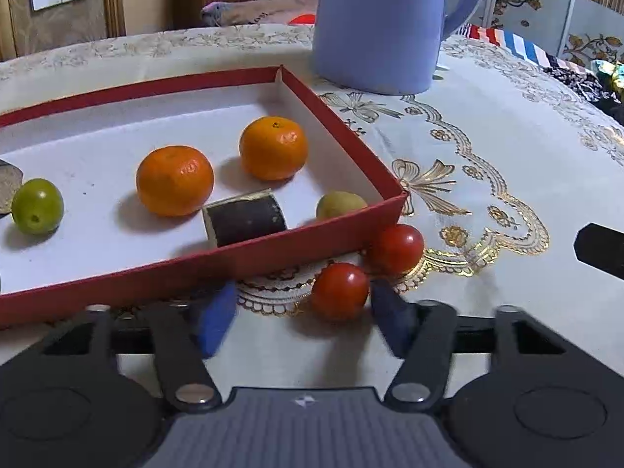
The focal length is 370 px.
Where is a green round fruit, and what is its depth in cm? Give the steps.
Location: (335, 204)
Edge pixels: (316, 208), (360, 197)
Apparent size = √((360 - 316)² + (208 - 197)²) = 45 px
Physical size ≈ 2.4 cm
Distance = focal length × physical size / apparent size = 370 × 2.4 / 45 = 19.7 cm
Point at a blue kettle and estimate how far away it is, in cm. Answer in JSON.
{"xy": [382, 22], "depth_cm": 34.2}
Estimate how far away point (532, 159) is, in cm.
29.9
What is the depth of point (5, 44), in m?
0.613
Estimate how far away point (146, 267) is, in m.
0.137
